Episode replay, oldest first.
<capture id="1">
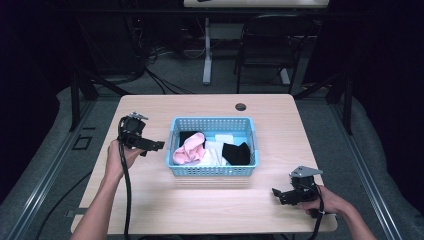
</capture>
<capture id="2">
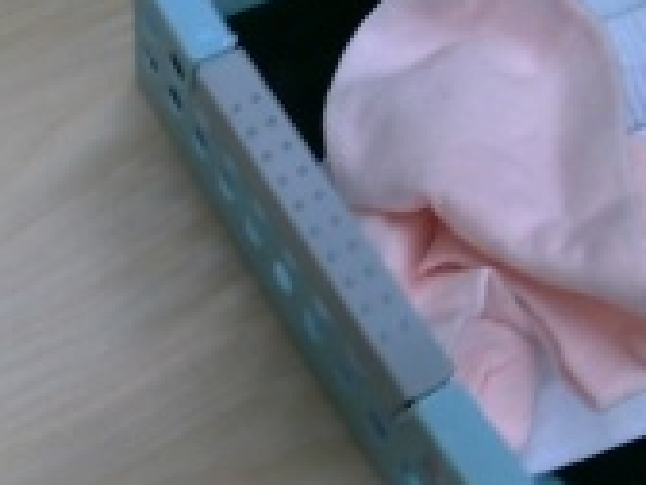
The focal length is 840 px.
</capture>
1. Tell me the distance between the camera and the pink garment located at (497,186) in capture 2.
21.8 centimeters.
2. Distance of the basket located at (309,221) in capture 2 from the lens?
16.2 centimeters.
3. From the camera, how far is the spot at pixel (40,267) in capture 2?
23.2 centimeters.
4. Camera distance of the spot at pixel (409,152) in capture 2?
22.6 centimeters.
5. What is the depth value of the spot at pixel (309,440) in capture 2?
22.9 centimeters.
